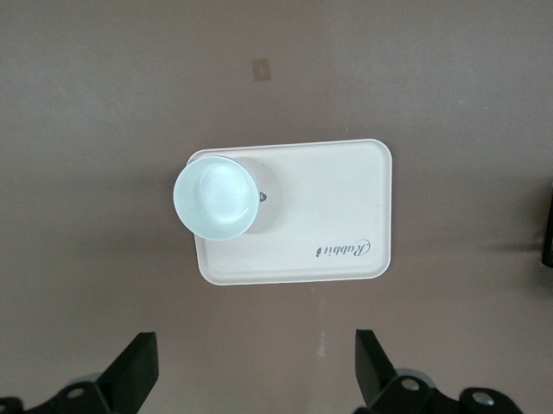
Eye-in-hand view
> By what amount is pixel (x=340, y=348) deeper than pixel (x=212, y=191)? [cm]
7.8 cm
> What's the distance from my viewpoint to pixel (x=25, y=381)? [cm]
61.7 cm
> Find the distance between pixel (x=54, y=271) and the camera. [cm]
56.1 cm
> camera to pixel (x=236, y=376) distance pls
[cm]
59.9 cm
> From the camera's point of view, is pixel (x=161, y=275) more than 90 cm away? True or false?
false
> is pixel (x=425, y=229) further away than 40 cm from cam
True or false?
true
